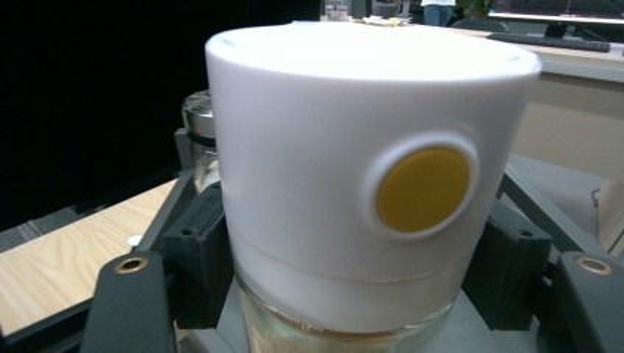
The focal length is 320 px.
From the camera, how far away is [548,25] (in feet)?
4.67

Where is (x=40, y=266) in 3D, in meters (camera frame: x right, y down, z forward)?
(-0.317, 0.105, 0.372)

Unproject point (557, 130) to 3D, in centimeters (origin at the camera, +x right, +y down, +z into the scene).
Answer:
(98.1, -18.9, 126.2)

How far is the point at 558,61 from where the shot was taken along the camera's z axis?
1177mm

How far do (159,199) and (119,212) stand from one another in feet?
0.19

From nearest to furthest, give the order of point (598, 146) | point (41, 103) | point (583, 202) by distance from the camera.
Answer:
point (41, 103)
point (598, 146)
point (583, 202)

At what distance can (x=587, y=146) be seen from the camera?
47.90 inches

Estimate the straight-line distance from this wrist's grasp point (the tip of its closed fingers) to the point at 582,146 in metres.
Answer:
1.53

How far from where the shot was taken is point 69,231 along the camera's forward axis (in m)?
0.43

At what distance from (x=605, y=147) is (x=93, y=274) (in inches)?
62.81

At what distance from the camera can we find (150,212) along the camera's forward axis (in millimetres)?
466

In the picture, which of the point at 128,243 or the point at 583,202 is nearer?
the point at 128,243

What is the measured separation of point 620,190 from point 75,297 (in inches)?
73.87

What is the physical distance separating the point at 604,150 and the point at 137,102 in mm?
1561

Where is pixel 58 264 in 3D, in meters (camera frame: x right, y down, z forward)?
(-0.301, 0.103, 0.377)

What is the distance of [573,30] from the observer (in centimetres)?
136.4

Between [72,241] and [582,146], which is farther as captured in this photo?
[582,146]

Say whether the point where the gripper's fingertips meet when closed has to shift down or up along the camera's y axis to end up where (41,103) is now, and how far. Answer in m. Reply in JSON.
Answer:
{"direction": "up", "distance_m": 0.143}

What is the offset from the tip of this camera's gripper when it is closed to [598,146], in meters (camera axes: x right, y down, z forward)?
(1.074, -0.126, 1.082)

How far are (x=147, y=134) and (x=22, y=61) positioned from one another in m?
0.24

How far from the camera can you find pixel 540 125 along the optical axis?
4.243 ft

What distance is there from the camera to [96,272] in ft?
1.20

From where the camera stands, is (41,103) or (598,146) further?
(598,146)

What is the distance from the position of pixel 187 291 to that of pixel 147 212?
44.8 cm

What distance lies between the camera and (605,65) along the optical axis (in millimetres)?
1101

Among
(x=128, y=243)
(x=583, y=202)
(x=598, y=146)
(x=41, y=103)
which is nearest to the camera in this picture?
(x=128, y=243)

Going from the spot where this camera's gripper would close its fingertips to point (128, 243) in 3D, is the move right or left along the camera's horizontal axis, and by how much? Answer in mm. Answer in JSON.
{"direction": "left", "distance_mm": 244}
